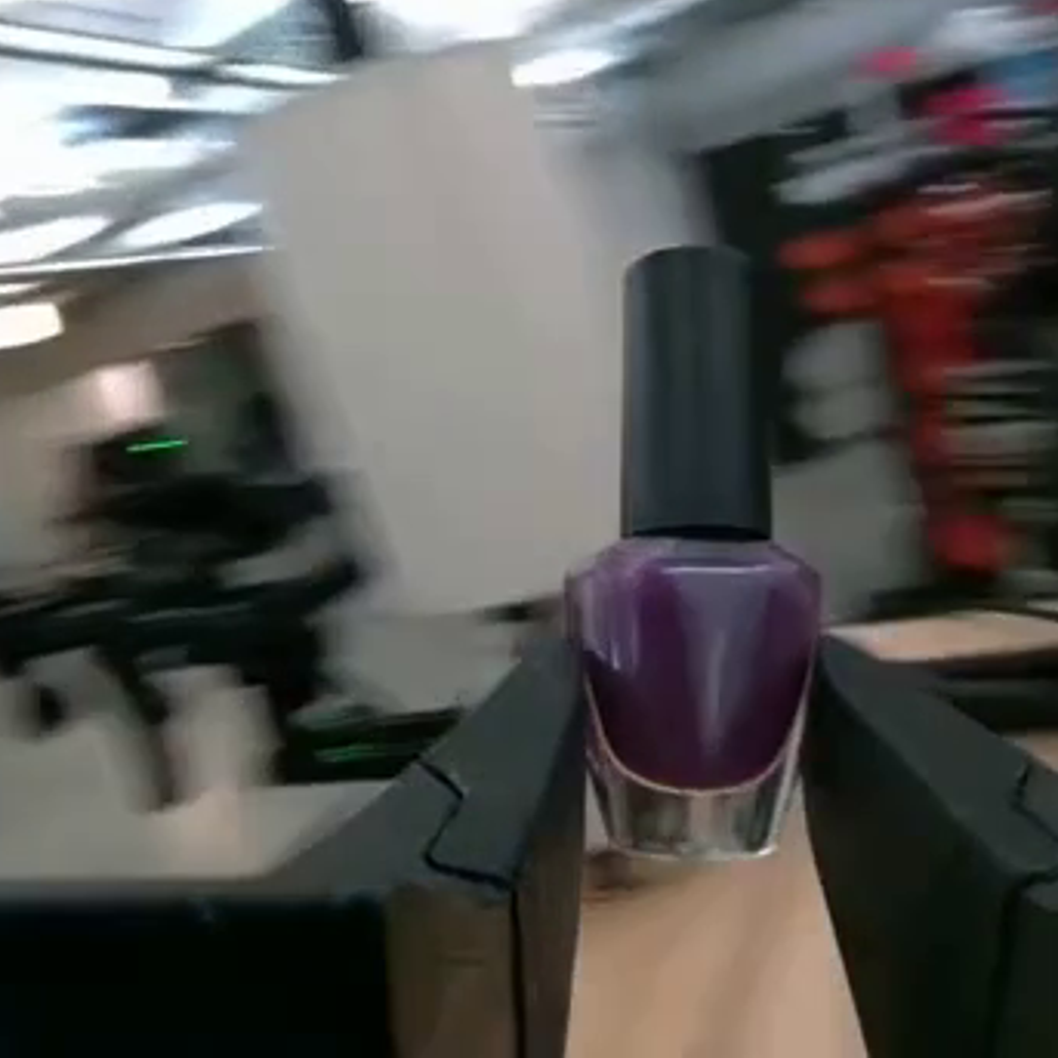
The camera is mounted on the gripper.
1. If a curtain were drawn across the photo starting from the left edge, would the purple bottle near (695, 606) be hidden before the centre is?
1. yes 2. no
2
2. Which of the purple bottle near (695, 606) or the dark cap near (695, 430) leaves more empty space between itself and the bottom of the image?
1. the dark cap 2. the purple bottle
1
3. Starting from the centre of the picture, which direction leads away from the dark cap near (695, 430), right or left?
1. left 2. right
1
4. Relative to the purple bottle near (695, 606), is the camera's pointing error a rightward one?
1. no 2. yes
1
